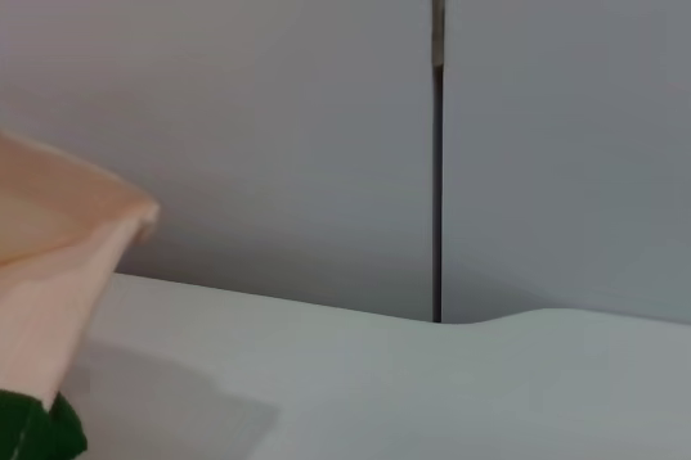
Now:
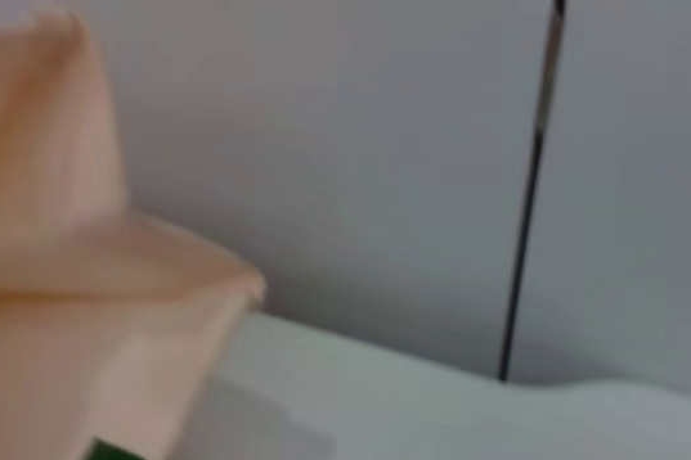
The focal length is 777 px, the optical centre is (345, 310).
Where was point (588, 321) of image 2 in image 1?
[510, 252]
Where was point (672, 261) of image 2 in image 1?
[579, 178]
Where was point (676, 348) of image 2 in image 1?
[596, 269]
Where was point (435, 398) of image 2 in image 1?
[372, 347]
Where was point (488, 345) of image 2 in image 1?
[420, 291]
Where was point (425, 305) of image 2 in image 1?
[354, 256]
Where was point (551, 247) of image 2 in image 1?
[465, 179]
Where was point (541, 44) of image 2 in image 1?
out of view
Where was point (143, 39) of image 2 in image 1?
out of view
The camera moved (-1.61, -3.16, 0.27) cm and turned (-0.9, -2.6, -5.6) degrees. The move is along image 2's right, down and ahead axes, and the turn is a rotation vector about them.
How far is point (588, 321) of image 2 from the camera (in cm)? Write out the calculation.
Match in image 1: (510, 252)
Lens distortion: small
Corrected for the turn = (510, 252) rotated by (0.9, 2.6, 5.6) degrees = (553, 257)
Parallax in y = 257 - 321 = -64 px
Pixels from centre = 257 - 310 = -53 px
Depth = (focal length × move down - pixels from centre × move ahead) / parallax = (777 × (-3.16) - (-53) × 0.27) / (-64) = (-2455.32 - (-14.31)) / (-64) = -2441.01 / (-64) = 38.1 cm
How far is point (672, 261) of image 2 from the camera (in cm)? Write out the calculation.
Match in image 1: (579, 178)
Lens distortion: small
Corrected for the turn = (579, 178) rotated by (0.9, 2.6, 5.6) degrees = (631, 189)
Parallax in y = 189 - 261 = -72 px
Pixels from centre = 189 - 310 = -121 px
Depth = (focal length × move down - pixels from centre × move ahead) / parallax = (777 × (-3.16) - (-121) × 0.27) / (-72) = (-2455.32 - (-32.67)) / (-72) = -2422.65 / (-72) = 33.6 cm
